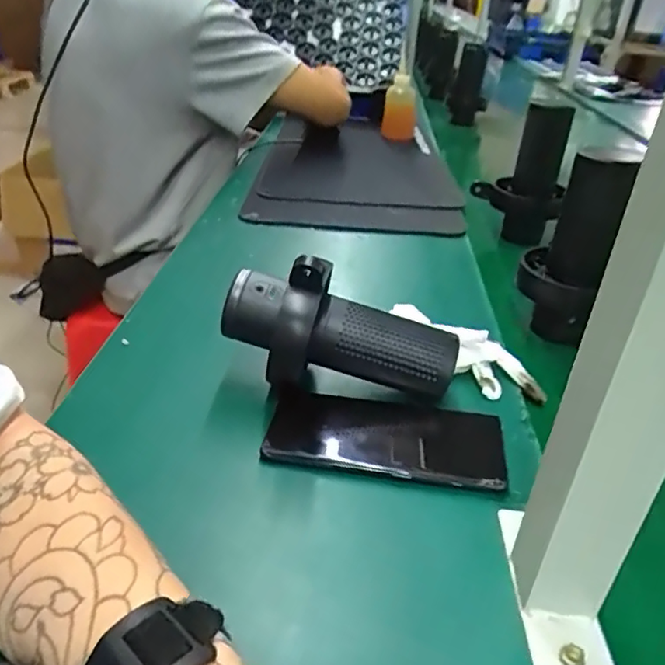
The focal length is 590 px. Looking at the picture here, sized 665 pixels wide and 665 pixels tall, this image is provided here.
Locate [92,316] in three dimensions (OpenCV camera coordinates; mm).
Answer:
(-436, -29, 1069)

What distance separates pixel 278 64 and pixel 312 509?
0.656m

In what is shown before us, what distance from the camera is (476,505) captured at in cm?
36.4

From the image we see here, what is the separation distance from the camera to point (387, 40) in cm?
115.4

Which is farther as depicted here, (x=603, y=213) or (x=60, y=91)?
(x=60, y=91)

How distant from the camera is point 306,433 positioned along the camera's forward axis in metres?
0.460

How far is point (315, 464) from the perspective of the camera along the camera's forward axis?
383 mm

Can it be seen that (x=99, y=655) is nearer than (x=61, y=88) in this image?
Yes

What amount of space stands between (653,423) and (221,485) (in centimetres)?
26.4

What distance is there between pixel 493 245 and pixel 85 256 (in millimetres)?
667

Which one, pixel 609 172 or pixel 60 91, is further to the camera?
pixel 60 91

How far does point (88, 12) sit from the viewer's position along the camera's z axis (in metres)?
0.780

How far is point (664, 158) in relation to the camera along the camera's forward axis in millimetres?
260

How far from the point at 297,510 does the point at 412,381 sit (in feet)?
0.401

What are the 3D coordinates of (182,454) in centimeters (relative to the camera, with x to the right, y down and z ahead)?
(-10.5, 8.5, 41.1)

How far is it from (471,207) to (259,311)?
0.446 m

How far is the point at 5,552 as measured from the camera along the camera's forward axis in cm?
25.7

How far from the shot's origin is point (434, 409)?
43.4 centimetres

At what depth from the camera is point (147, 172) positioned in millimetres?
865

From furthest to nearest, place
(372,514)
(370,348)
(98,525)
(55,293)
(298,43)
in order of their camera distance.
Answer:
(298,43), (55,293), (370,348), (372,514), (98,525)

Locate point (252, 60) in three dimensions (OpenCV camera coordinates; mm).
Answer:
(-112, -378, 815)

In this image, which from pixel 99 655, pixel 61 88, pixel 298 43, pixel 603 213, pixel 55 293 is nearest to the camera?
pixel 99 655

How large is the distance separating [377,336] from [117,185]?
0.605 metres
